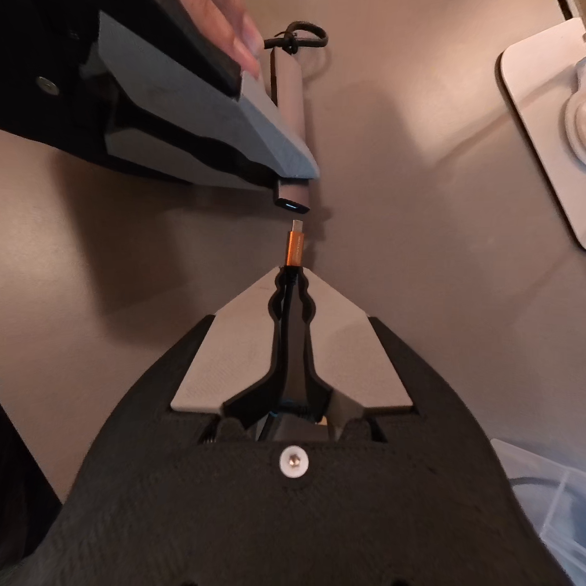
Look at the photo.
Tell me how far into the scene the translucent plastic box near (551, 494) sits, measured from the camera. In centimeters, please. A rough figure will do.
16 cm
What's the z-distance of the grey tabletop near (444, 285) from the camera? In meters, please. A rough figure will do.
0.21 m
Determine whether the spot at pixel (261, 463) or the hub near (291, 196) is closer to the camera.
The spot at pixel (261, 463)
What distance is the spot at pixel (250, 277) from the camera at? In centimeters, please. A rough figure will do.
17 cm
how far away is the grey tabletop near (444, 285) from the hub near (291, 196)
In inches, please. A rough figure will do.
6 in
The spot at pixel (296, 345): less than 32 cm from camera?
Yes
